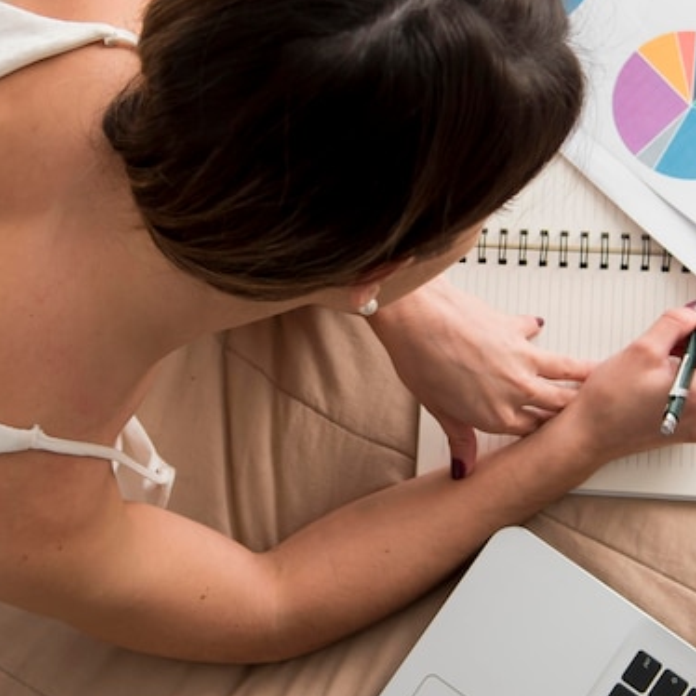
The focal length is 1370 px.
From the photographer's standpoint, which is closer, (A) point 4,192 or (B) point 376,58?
(B) point 376,58

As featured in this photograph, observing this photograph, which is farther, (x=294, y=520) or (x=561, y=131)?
(x=294, y=520)

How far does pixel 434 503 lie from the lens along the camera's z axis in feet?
3.17

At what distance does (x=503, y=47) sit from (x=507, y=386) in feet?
1.26

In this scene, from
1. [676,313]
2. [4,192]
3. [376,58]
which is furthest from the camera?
[676,313]

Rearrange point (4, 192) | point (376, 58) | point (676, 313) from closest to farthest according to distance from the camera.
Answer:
point (376, 58) → point (4, 192) → point (676, 313)

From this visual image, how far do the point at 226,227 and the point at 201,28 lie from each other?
0.31 feet

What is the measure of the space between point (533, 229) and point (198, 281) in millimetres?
336

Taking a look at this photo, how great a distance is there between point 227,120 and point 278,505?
45 centimetres

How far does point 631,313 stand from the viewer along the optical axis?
99 cm

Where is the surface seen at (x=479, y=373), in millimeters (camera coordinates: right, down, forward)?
(91, 17, 949)

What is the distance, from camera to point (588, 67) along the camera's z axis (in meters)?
1.00

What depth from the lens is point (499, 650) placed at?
939 mm

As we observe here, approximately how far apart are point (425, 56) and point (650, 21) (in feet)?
1.53

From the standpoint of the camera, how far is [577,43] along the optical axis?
0.98 m

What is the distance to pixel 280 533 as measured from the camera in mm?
1012

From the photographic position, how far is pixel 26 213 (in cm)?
81

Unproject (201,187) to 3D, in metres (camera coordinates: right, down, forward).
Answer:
(-0.07, -0.08, 0.64)

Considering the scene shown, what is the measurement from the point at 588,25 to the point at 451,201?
1.37 ft

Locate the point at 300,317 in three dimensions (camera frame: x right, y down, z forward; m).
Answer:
(-0.03, -0.02, 1.02)

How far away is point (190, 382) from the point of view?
1025 millimetres

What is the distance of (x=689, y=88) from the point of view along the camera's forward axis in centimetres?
100

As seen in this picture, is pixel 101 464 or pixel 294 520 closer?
pixel 101 464
